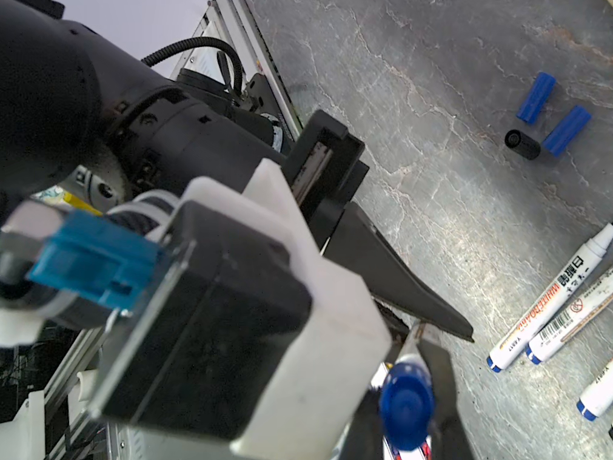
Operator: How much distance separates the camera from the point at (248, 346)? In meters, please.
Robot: 0.077 m
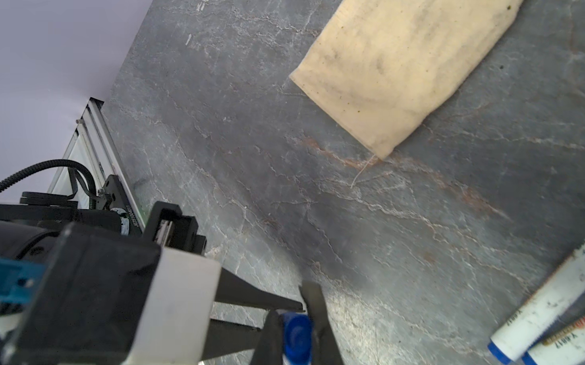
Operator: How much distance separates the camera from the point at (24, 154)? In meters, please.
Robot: 0.559 m
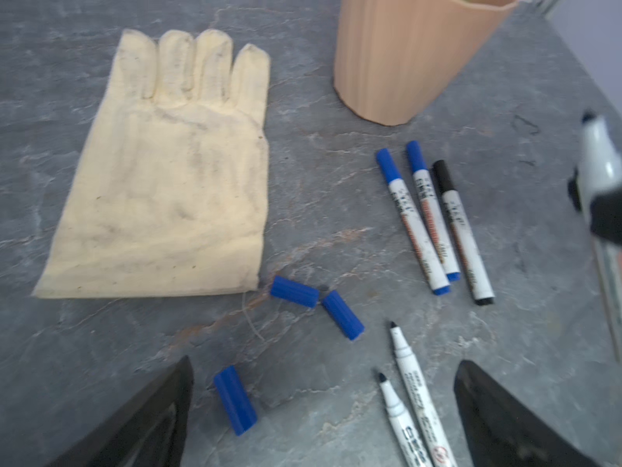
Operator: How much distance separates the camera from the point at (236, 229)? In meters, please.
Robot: 0.198 m
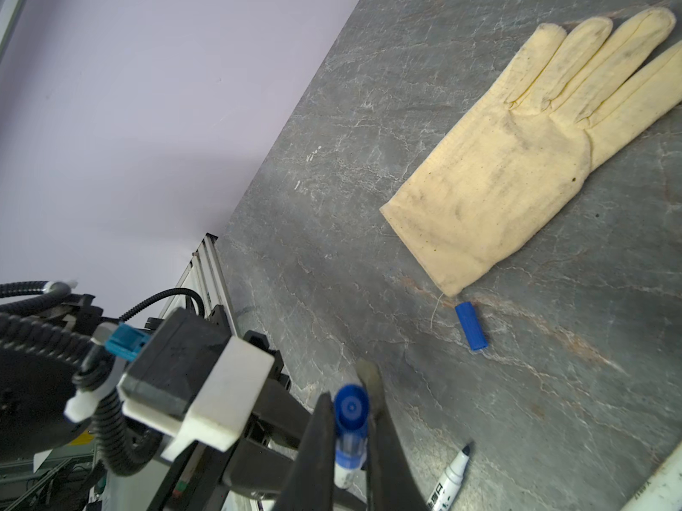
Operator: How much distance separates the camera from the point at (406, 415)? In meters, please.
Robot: 0.252 m
